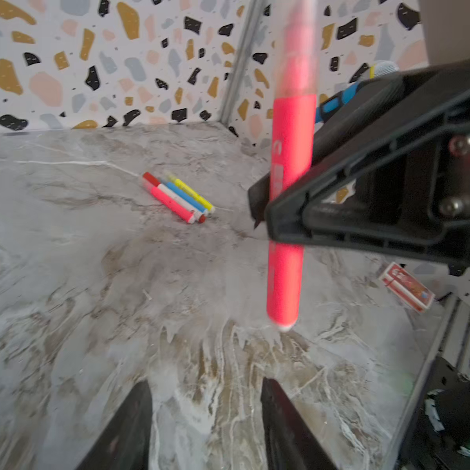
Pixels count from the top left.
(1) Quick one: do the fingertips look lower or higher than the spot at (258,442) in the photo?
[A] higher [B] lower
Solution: A
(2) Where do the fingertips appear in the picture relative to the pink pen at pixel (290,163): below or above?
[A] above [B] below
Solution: B
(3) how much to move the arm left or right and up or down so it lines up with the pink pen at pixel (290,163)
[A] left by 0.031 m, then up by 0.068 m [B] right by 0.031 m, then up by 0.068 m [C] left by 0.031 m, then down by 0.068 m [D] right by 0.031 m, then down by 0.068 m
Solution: B
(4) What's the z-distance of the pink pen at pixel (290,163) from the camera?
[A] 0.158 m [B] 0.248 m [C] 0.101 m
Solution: C
